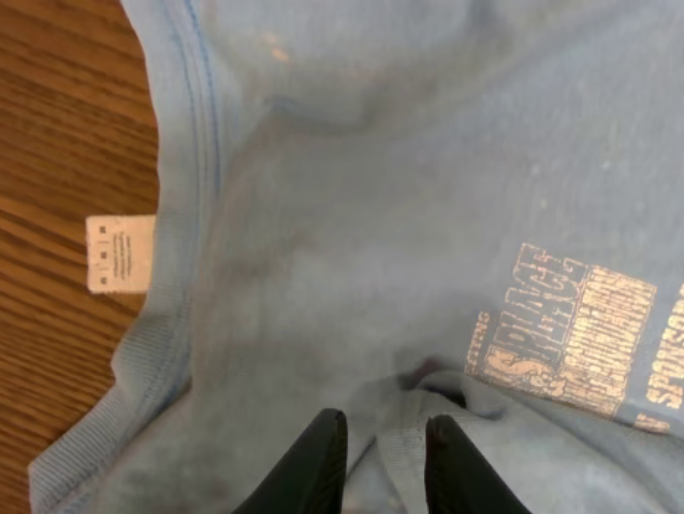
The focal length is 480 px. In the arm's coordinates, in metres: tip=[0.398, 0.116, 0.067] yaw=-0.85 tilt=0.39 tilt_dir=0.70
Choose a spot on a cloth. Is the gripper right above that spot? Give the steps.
Cloth: pixel (513, 191)
Going straight down, the gripper lands at: (384, 349)
Error right in the picture ≈ 0.043 m
Error up in the picture ≈ 0.054 m
Picture right, in the arm's axes = (cos(yaw), sin(yaw)) = (cos(-0.85), sin(-0.85)) = (0.660, -0.751)
Picture up, in the arm's axes = (-sin(yaw), cos(yaw)) = (0.751, 0.660)
Move = error right × picture right + error up × picture up = 0.043 × (0.660, -0.751) + 0.054 × (0.751, 0.660) = (0.069, 0.003) m
New position = tip + move = (0.398, 0.116) + (0.069, 0.003) = (0.467, 0.119) m
Length of the move = √(0.069² + 0.003²) = 0.069 m
Lined up (within 0.02 m)? 0.069 ≥ 0.02, so no
